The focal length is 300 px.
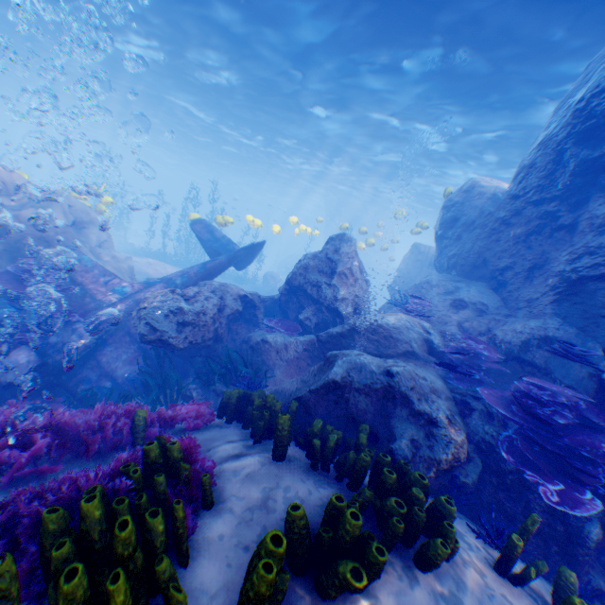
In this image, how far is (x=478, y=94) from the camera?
1312 centimetres

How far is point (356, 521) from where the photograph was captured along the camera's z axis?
99.3 inches

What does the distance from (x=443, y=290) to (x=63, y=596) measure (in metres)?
10.9

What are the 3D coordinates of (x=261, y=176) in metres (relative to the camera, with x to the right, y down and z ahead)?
(-5.68, -17.42, 41.75)

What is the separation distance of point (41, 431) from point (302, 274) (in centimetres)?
713

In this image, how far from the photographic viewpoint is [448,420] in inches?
181

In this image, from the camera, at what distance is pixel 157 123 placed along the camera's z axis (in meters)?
30.1

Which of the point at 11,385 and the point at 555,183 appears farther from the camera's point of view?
the point at 555,183

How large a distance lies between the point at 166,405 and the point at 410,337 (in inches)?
243

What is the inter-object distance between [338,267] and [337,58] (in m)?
10.4

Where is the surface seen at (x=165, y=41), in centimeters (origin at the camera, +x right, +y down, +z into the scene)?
(-700, -1339, 1549)

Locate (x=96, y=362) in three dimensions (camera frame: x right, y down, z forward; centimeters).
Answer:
(-532, 155, 782)

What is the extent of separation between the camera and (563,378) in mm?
5777

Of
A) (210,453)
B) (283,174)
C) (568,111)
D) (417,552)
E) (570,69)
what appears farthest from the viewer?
(283,174)

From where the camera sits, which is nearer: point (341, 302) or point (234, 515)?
point (234, 515)

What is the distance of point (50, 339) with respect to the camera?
7383 mm

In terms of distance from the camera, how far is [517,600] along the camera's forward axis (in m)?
2.96

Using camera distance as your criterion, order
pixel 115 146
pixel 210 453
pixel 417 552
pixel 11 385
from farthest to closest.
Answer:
pixel 115 146 → pixel 11 385 → pixel 210 453 → pixel 417 552

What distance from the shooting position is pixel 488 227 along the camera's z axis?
31.1 feet

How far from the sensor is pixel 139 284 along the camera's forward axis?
925cm

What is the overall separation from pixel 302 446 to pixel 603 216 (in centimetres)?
772

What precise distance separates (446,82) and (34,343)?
17156mm

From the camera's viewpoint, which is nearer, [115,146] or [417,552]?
[417,552]
